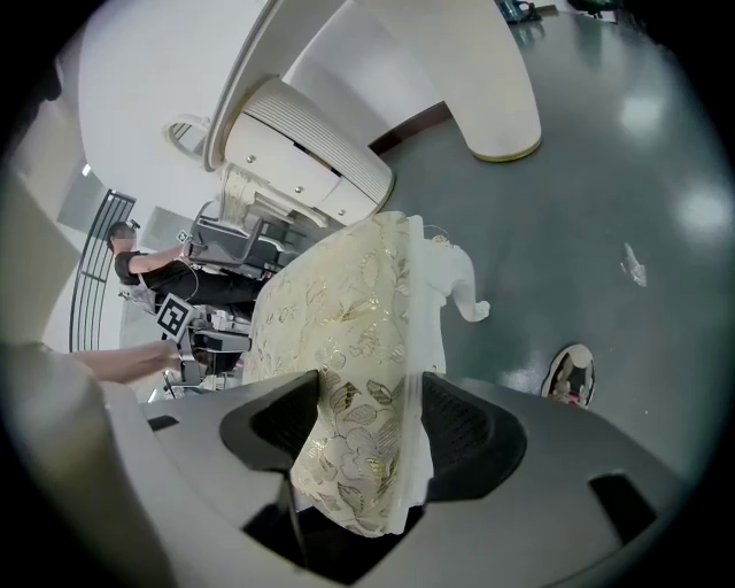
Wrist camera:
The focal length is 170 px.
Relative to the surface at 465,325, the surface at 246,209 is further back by 706 mm.
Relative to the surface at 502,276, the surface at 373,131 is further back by 441 mm.
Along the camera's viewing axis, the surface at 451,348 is 425 mm out.
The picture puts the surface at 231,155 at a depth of 455 mm.
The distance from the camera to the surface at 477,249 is 453 mm.
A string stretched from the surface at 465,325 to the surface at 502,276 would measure 163 mm.
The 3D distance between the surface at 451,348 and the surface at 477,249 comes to 290 mm.
